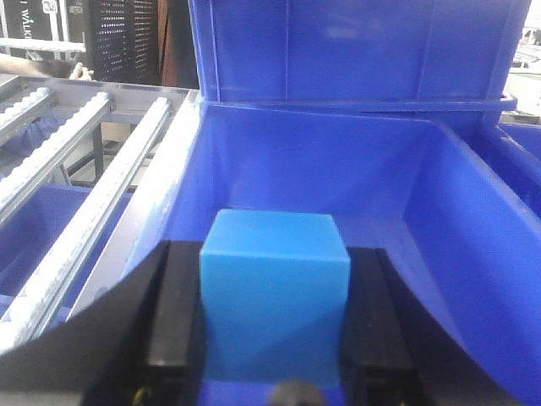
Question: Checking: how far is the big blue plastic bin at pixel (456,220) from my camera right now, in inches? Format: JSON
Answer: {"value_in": 20.2}

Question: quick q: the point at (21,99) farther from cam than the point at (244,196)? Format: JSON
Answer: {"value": true}

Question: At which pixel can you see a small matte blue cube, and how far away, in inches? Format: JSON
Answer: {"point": [275, 292], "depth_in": 3.8}

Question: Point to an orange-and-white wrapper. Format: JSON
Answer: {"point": null}

